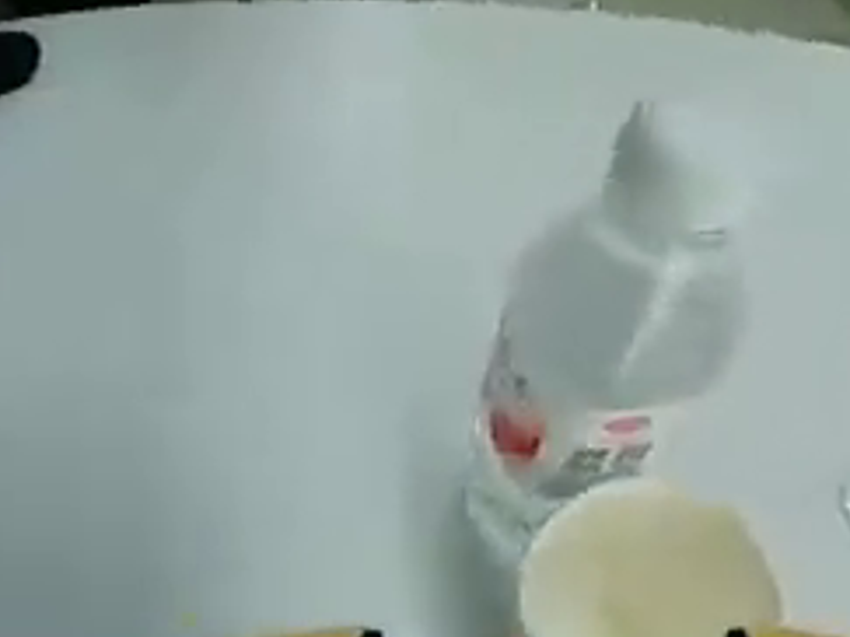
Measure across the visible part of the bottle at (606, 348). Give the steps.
Physical size ≈ 5.8 cm
Opposite edges: (514, 277), (683, 407)
Size in the image = √((683 - 514)² + (407 - 277)²) = 213 px
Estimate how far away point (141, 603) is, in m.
0.226
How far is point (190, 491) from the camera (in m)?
0.261
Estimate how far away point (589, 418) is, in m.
0.197
